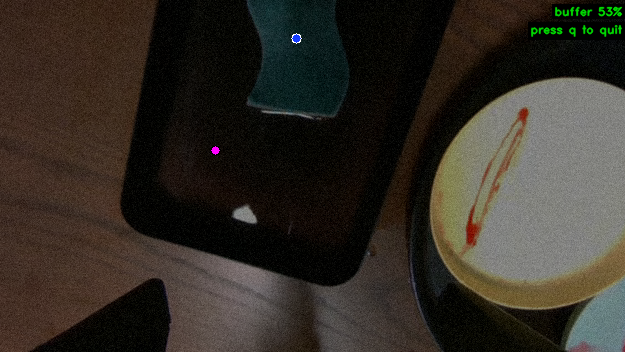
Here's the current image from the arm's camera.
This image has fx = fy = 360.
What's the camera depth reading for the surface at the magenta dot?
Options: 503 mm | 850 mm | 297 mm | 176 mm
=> 297 mm
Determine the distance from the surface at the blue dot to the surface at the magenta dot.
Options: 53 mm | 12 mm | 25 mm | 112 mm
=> 112 mm
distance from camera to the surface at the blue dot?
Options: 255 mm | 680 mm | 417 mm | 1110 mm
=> 255 mm
